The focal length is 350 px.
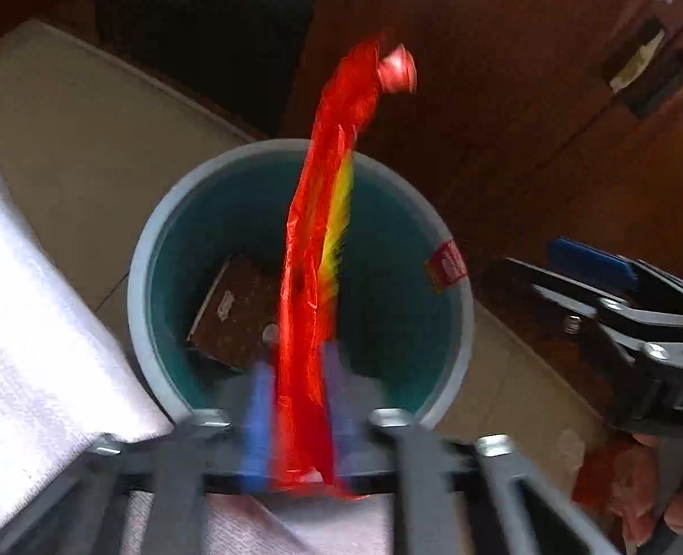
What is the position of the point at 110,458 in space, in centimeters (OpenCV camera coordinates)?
(-4.8, 4.0, 5.6)

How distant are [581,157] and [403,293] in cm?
28.8

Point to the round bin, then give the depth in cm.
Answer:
(146, 260), 17.6 cm

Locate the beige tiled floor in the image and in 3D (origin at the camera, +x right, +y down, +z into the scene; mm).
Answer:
(77,134), at (-584, -323, 576)

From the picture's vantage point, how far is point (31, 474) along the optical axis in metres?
0.079

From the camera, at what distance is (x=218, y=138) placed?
26.73 inches

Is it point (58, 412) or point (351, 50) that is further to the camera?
point (351, 50)

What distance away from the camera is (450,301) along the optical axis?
0.826ft

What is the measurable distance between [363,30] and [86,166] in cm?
60.8

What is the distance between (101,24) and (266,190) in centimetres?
80.1

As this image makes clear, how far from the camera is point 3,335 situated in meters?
0.096

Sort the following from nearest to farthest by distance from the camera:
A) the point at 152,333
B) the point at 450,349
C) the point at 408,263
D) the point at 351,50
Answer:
the point at 152,333
the point at 450,349
the point at 408,263
the point at 351,50

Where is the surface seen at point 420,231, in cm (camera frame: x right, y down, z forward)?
(5.9, -3.4, 25.4)

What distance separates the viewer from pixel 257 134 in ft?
2.067

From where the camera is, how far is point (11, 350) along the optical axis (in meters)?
0.096

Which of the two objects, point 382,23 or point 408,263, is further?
point 382,23

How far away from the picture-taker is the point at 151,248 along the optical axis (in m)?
0.181

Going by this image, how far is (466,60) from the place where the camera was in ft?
1.070

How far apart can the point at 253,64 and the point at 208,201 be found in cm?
39.7
